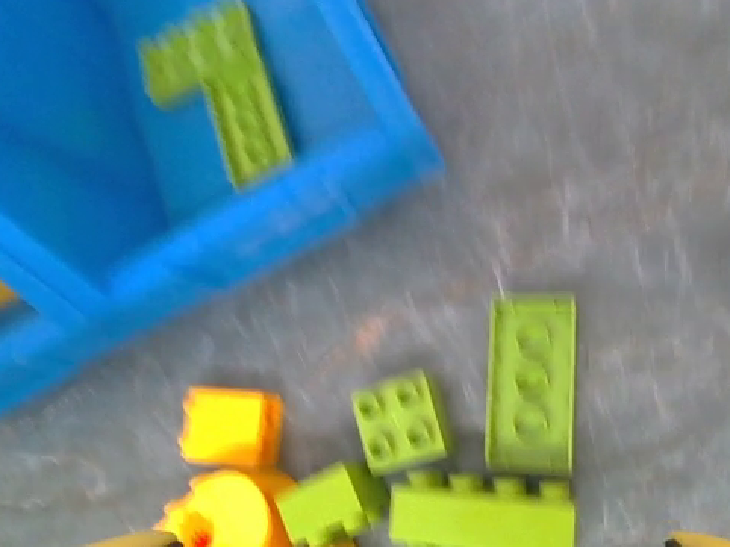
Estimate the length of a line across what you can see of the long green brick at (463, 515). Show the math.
Real size ≈ 6.3 cm
Edges: (392, 510), (574, 524)
Size in the image = sqrt((574 - 392)^2 + (524 - 510)^2) = 183 px
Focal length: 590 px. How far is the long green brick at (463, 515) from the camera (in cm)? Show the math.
Depth = focal length * real size / size in the image = 590 * 6.3 / 183 = 20.3 cm
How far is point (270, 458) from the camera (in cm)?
25.8
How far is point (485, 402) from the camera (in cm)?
23.9
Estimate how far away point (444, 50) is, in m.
0.272
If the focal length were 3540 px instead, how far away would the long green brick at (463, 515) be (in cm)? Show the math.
Depth = focal length * real size / size in the image = 3540 * 6.3 / 183 = 121.9 cm
